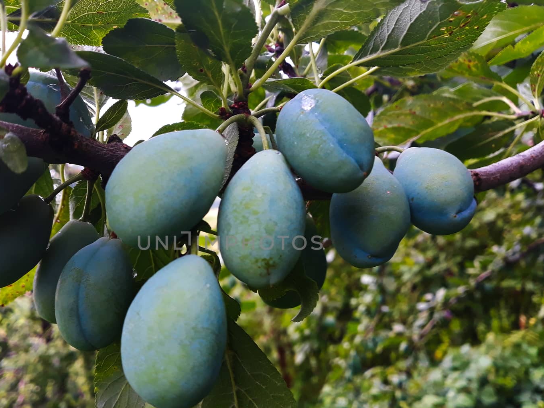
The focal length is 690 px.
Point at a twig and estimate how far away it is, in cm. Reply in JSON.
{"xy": [73, 96], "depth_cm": 23.5}
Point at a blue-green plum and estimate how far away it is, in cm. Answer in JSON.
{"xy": [175, 335], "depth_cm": 20.5}
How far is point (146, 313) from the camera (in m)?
0.210
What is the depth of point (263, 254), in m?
0.207
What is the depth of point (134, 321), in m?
0.212
